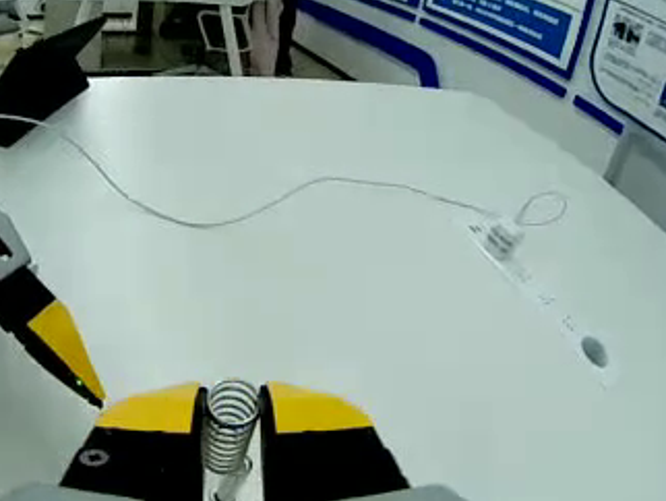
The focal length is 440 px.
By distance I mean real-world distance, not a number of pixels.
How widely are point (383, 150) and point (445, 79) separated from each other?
7.572ft

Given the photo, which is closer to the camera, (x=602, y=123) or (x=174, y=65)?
(x=602, y=123)

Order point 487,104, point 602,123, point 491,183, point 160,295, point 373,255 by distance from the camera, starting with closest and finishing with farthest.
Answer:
point 160,295
point 373,255
point 491,183
point 487,104
point 602,123

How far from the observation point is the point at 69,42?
0.445 meters

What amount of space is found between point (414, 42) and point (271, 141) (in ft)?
8.644

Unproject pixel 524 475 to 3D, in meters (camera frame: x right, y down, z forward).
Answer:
(0.151, 0.170, 0.275)

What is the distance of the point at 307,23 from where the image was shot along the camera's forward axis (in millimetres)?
3781

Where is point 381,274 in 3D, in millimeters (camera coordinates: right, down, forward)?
(46, 23, 412)

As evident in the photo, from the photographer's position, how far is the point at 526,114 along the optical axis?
2.200 m

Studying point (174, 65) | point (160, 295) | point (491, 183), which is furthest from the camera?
point (174, 65)

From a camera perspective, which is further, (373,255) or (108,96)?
(108,96)

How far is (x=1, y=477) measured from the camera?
0.168 metres

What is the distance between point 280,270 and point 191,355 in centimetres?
11.9

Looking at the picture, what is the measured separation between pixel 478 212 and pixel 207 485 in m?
0.470

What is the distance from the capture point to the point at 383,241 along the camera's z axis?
0.454 metres

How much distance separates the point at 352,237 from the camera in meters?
0.446

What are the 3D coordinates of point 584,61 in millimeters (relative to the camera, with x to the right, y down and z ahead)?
(1333, -858, 1800)

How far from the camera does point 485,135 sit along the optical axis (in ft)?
2.750

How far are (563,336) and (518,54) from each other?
2.222 meters

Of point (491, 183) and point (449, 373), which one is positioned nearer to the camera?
point (449, 373)

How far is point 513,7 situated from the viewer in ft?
6.699

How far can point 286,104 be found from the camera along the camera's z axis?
683 mm

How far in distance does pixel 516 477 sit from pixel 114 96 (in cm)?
67.7
